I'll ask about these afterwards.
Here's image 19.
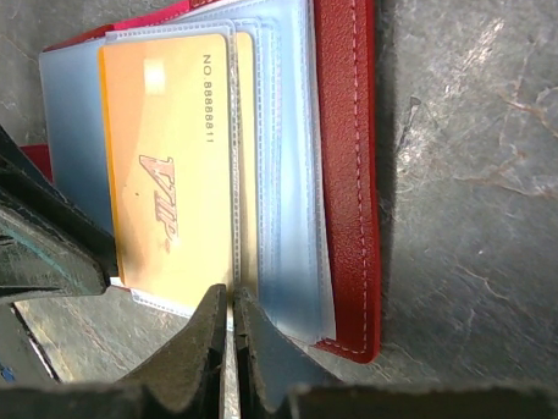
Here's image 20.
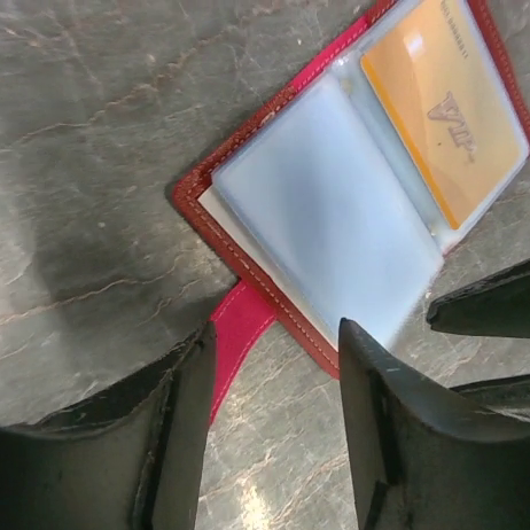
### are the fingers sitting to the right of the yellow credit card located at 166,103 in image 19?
Yes.

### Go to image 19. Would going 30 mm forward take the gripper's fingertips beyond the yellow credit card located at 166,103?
No.

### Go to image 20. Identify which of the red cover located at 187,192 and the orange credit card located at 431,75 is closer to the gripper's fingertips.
The red cover.

